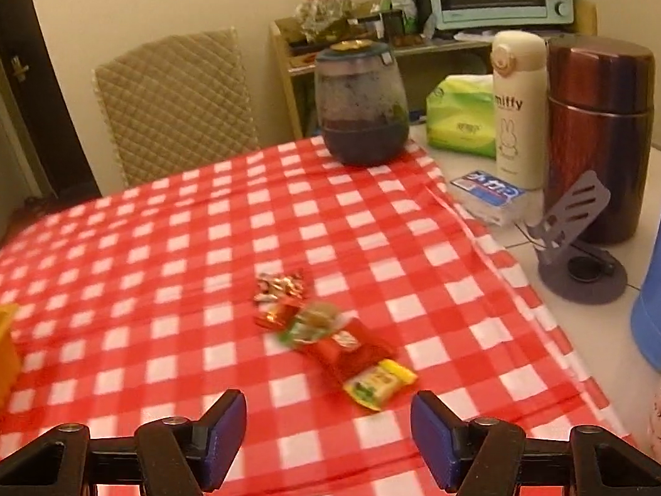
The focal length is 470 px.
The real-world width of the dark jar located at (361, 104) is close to 4.8 in.
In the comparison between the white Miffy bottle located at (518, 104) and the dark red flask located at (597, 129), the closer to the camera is the dark red flask.
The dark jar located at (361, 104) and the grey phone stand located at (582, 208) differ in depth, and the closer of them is the grey phone stand.
